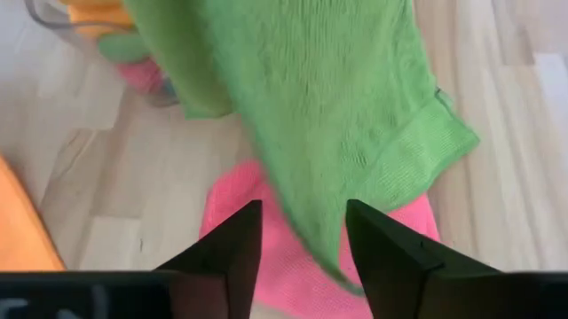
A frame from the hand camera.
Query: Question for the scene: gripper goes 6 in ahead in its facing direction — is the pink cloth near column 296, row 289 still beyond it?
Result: no
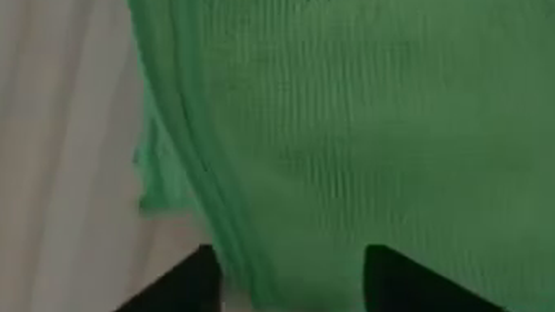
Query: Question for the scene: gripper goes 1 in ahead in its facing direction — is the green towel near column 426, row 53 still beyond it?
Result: yes
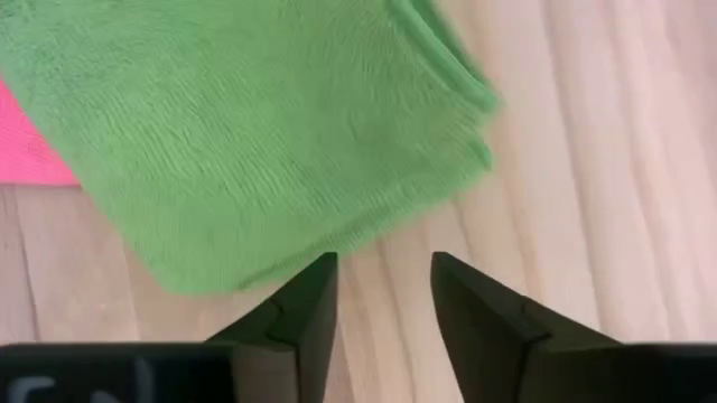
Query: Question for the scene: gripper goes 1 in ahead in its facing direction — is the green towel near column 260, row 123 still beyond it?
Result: yes
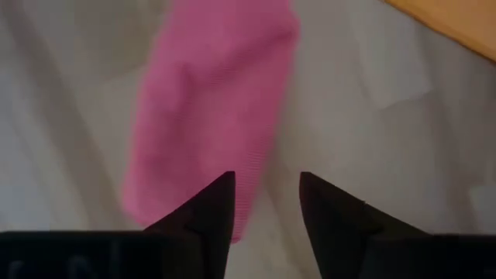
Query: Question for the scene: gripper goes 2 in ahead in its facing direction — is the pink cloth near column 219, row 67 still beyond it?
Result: yes
